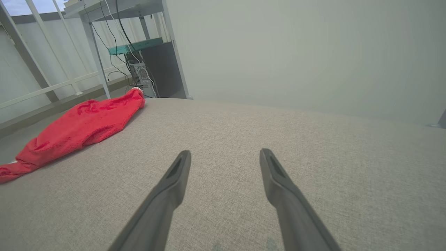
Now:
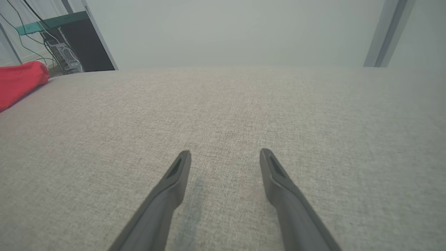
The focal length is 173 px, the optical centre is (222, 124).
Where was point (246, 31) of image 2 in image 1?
[316, 73]
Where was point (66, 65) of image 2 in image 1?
[138, 81]
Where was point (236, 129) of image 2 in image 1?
[357, 191]
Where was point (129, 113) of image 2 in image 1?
[244, 154]
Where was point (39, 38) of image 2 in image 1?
[123, 58]
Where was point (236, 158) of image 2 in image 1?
[369, 221]
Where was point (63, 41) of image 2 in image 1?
[141, 61]
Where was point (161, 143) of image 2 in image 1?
hidden
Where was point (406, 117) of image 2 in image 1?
out of view
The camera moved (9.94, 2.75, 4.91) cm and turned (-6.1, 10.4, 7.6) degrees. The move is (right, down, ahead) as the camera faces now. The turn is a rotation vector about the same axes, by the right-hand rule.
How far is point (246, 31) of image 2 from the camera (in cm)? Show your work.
Match in image 1: (316, 73)
Lens distortion: small
With the camera's turn undone = (316, 73) rotated by (6.1, -10.4, -7.6) degrees = (273, 47)
Parallax in x = 273 − 246 = 27 px
Pixels from centre = 273 − 222 = 51 px
Depth = (focal length × move right − pixels from centre × move ahead) / parallax = (173 × 9.94 − 51 × 4.91) / 27 = (1719.62 − 250.41) / 27 = 1469.21 / 27 = 54.4 cm
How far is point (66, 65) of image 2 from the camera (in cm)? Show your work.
Match in image 1: (138, 81)
Lens distortion: too large to triangulate
Estimated depth ≈ 102.0 cm
